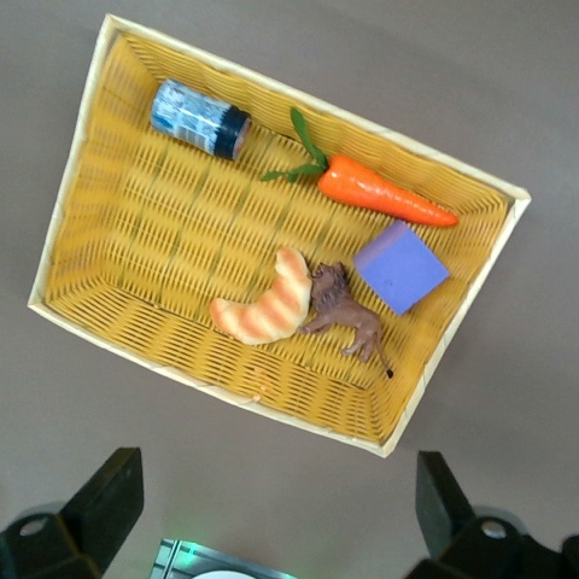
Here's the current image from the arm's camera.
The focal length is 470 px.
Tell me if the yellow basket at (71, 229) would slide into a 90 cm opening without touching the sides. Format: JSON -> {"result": true}
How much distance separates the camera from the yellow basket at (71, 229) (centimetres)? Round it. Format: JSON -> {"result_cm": 44}
